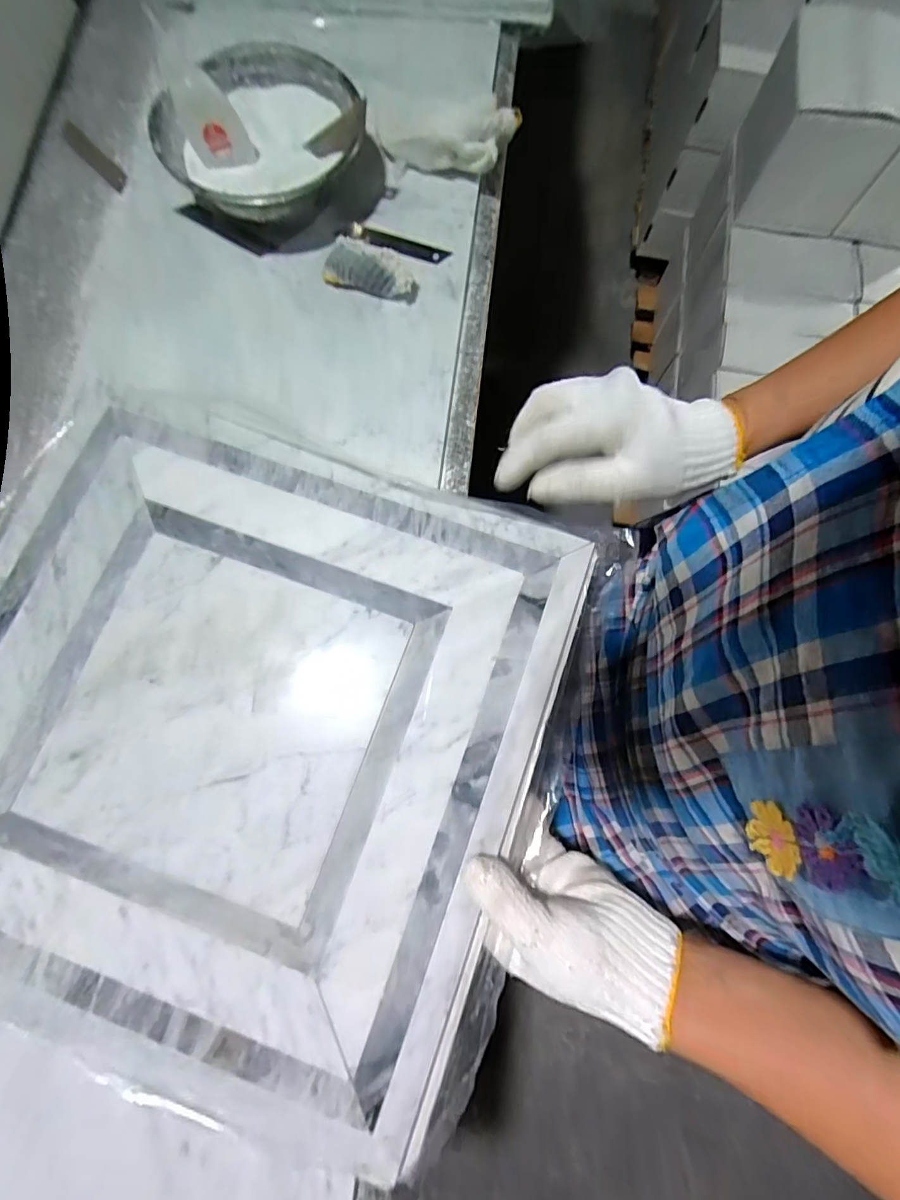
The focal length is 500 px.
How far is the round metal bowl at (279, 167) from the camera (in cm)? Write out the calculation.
Edges: (159, 93), (323, 209)
True size ≈ 17.2 cm
Size in the image = √((323 - 159)² + (209 - 93)²) = 201 px
Distance from the camera = focal length · true size / size in the image = 500 · 17.2 / 201 = 42.8 cm
